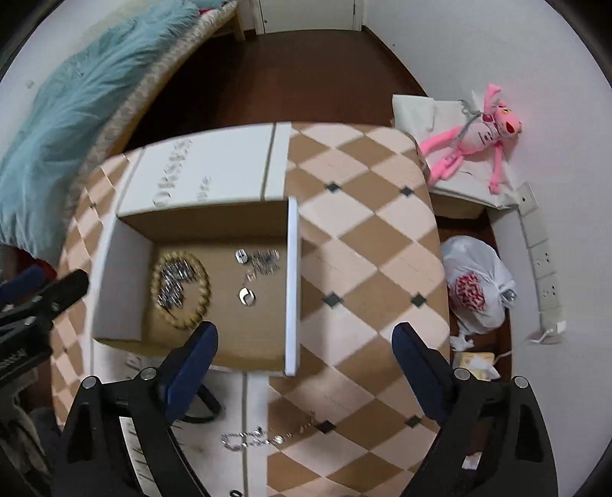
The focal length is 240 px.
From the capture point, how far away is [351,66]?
1.06m

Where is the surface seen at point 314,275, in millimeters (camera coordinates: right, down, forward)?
(10, 15, 219)

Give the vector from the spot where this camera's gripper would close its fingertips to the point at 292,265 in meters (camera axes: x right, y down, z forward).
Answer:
(-0.009, -0.033, 0.019)

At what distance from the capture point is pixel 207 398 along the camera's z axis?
175 millimetres

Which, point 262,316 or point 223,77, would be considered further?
point 223,77

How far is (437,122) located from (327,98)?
57.0 centimetres

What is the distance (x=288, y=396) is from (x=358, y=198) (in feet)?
0.68

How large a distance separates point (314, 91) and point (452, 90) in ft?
2.17

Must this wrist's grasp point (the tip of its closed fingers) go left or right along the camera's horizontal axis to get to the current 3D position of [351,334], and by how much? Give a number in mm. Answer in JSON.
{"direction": "right", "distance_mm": 41}

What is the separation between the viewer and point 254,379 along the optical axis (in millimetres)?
191

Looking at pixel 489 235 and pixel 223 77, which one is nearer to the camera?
pixel 489 235

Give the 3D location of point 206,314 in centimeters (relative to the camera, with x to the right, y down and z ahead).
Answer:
(-9.4, 5.3, 21.0)

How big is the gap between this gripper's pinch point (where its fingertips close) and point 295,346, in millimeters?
18

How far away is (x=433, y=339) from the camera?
19.2 cm

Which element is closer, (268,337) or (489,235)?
(268,337)

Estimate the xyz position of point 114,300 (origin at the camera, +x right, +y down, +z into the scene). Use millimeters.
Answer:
(-181, 39, 169)

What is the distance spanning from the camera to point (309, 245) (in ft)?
0.75

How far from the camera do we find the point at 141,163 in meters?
0.28

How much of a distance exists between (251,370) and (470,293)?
541 millimetres

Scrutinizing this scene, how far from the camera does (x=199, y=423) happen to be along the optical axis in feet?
0.58

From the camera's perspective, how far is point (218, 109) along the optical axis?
3.147 feet

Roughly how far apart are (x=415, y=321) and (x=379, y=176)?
0.535 ft

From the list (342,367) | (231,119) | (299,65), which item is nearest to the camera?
(342,367)

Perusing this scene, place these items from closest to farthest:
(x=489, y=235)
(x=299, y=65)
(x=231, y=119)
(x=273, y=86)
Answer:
(x=489, y=235), (x=231, y=119), (x=273, y=86), (x=299, y=65)

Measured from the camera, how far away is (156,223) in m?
0.19

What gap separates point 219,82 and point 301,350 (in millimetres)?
1521

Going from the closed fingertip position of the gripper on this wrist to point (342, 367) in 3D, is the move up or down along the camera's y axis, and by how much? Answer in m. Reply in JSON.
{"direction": "down", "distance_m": 0.058}
